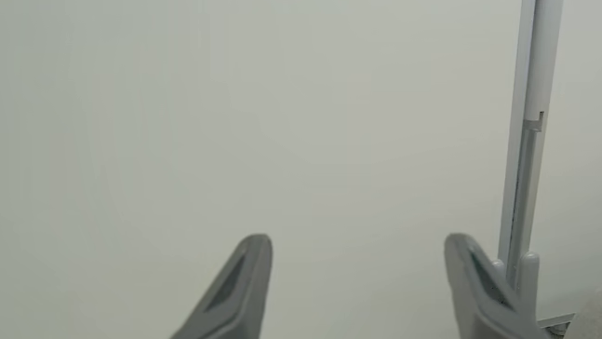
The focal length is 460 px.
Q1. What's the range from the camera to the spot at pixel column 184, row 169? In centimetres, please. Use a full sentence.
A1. In this image, the depth of the spot at pixel column 184, row 169 is roughly 60.8cm.

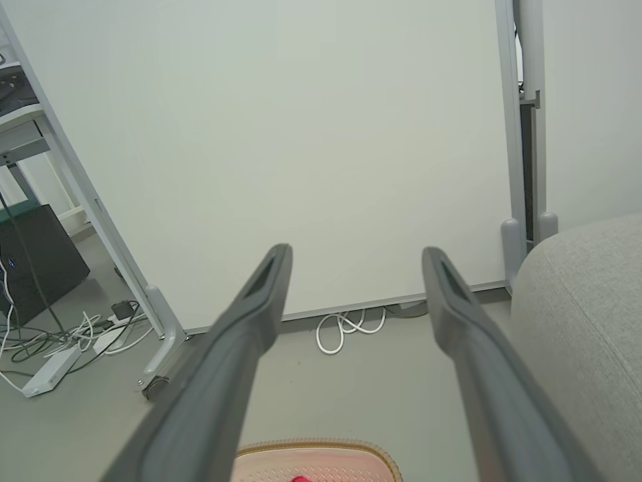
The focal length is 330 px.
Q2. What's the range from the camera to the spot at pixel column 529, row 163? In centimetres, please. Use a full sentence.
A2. In this image, the depth of the spot at pixel column 529, row 163 is roughly 64.8cm.

